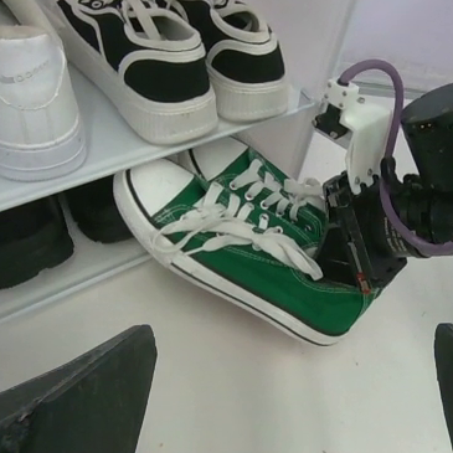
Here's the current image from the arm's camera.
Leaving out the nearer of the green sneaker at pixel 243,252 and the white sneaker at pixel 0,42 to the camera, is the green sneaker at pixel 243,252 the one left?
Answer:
yes
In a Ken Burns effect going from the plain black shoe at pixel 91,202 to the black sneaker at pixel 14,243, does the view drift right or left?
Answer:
left
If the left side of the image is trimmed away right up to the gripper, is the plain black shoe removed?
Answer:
yes
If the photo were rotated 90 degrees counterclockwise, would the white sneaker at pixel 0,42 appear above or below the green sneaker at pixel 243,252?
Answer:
below
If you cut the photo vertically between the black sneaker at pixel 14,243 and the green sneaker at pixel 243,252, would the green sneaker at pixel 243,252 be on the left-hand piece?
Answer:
no
